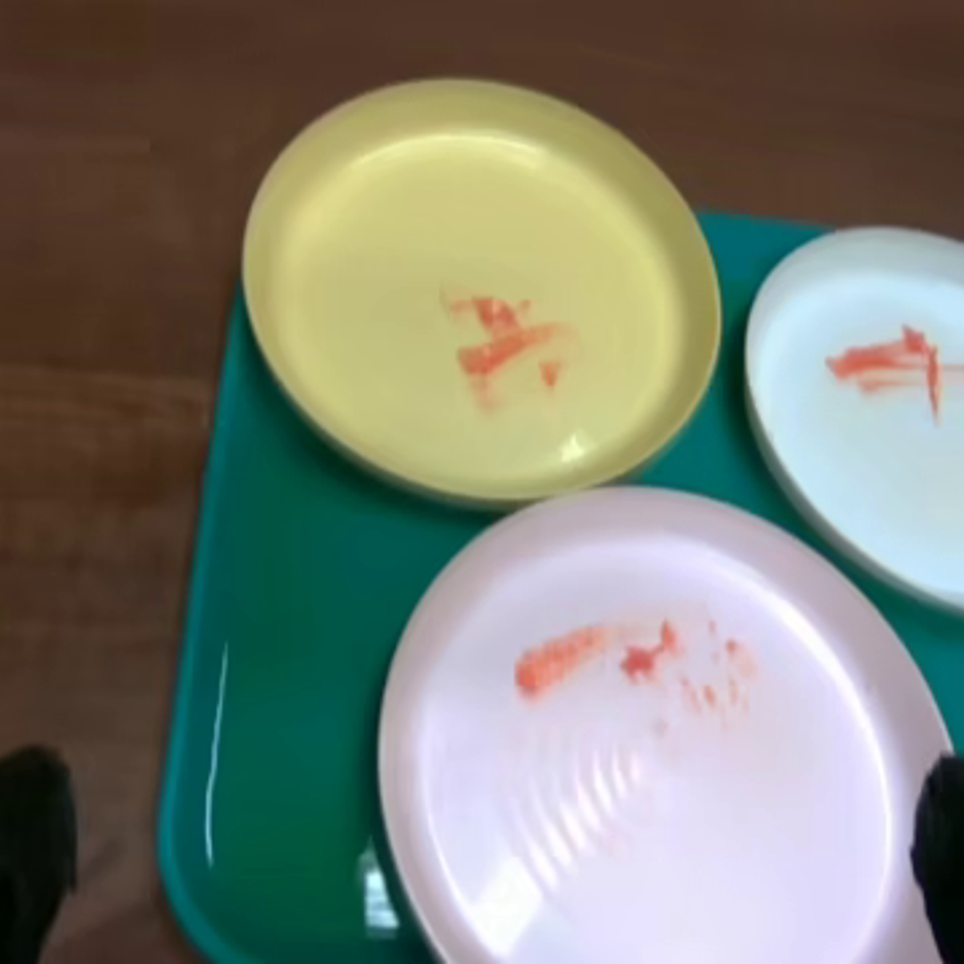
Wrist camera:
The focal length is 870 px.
<question>With the gripper at the image centre, which of its sides is more likely to bump the white plate at pixel (649, 791), right or left?</question>
<answer>right</answer>
<question>Where would you grab the white plate at pixel (649, 791), its left or right side, to pull it in toward the middle of the image?</question>
<answer>left</answer>
